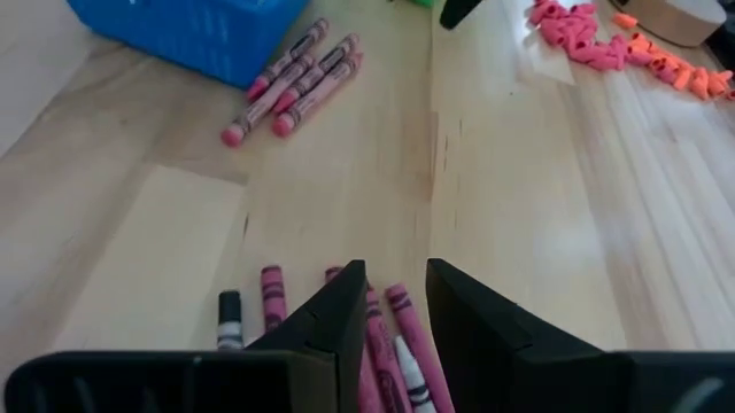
Q1. Which way does the blue basket at (218,36) travel if it's shoved inward, toward the photo's middle, left or right?
A1. right

Q2. If the items were numbered upward starting from the bottom of the picture, which of the pink crayon at (289,119) or the maroon crayon at (271,274) gets the smaller number?
A2. the maroon crayon

Q3. Pushing the blue basket at (218,36) leftward: does that bring it nearer the image centre?
A3. no

